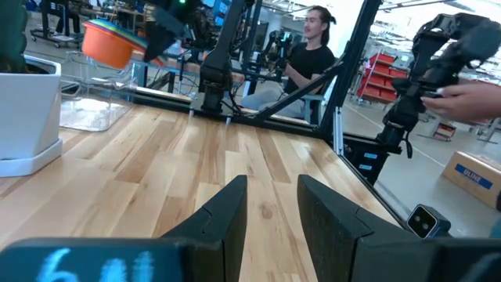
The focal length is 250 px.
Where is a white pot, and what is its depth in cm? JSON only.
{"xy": [30, 96], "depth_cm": 30.9}
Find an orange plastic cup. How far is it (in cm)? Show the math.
Location: (105, 47)
Endpoints: (99, 61), (110, 32)
Size in pixels = √((110 - 99)² + (61 - 32)²) = 31 px
Actual size ≈ 5.6 cm
Distance from the camera = focal length × actual size / size in pixels = 250 × 5.6 / 31 = 45.2 cm
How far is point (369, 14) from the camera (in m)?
0.677
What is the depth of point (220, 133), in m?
0.654
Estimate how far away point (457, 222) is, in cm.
236.9
